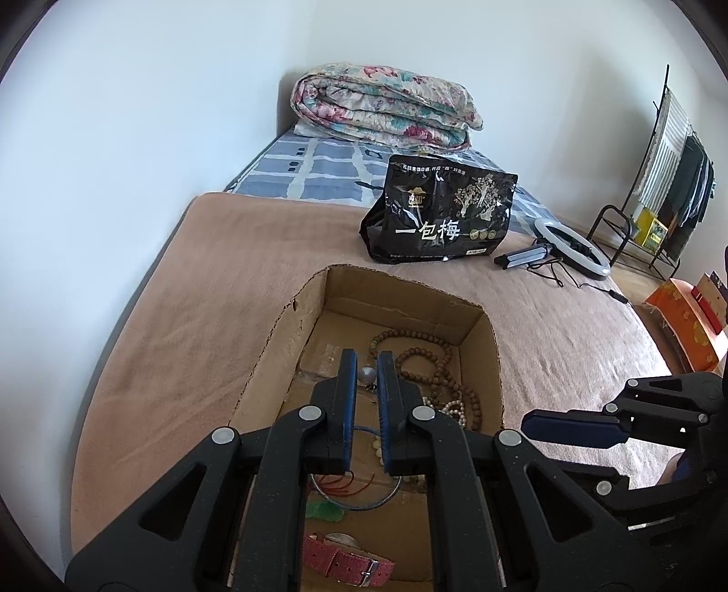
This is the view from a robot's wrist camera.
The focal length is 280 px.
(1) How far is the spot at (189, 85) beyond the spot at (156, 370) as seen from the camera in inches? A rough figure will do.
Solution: It's 3 inches farther away.
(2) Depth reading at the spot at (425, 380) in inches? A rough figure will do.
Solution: About 10 inches.
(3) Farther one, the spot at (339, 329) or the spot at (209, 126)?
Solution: The spot at (209, 126) is the more distant one.
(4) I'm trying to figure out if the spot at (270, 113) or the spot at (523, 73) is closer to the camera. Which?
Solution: That's the spot at (270, 113).
